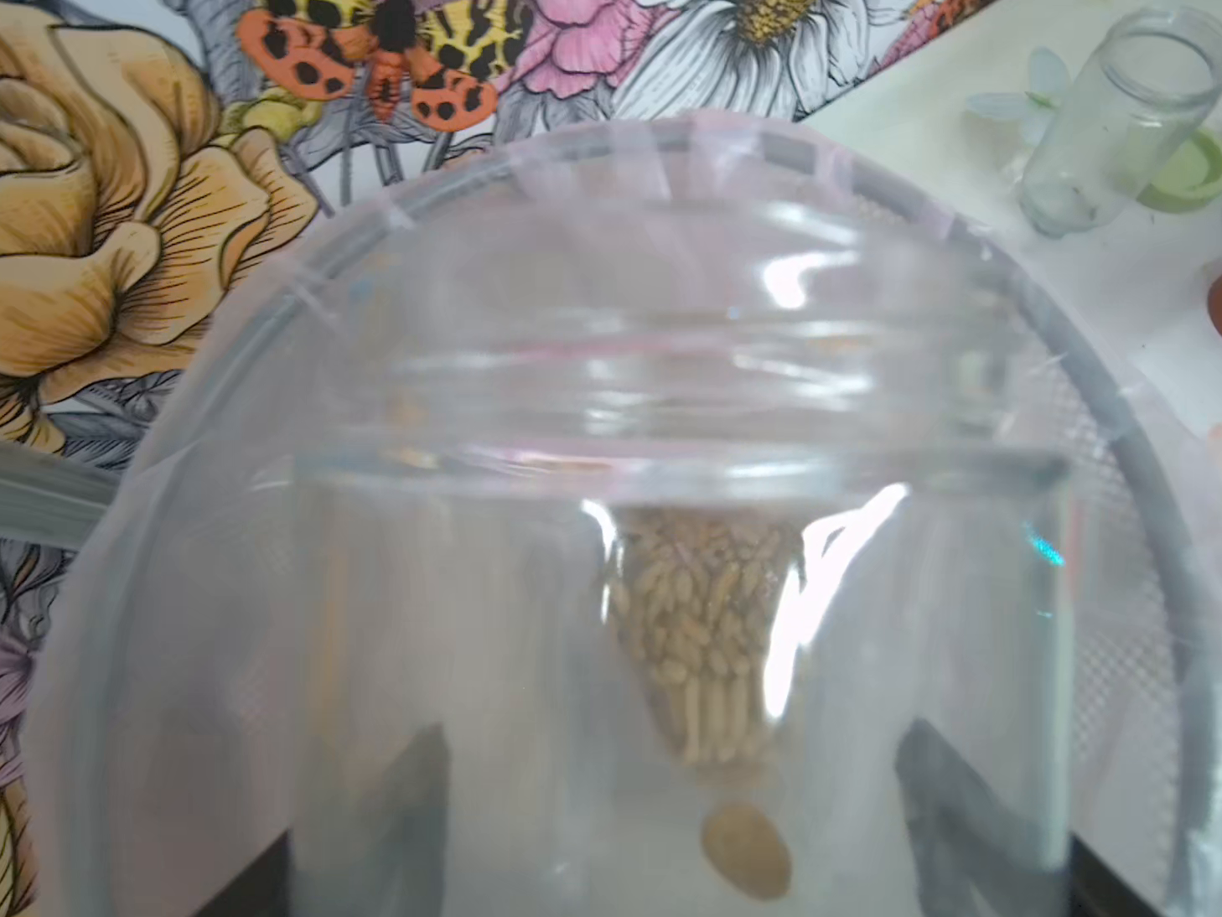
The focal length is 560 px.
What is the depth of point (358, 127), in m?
0.336
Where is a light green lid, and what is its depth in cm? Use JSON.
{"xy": [1197, 175], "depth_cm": 47.3}
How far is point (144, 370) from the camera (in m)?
0.373
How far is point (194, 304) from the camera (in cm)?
35.9
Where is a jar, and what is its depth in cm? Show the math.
Location: (1152, 80)
Edge pixels: (1072, 84), (1170, 157)
Apparent span = sqrt((1170 - 1072)**2 + (157 - 84)**2) = 122 px
Actual span ~ 8.1 cm
Depth = focal length * actual span / apparent span = 560 * 8.1 / 122 = 37.2 cm
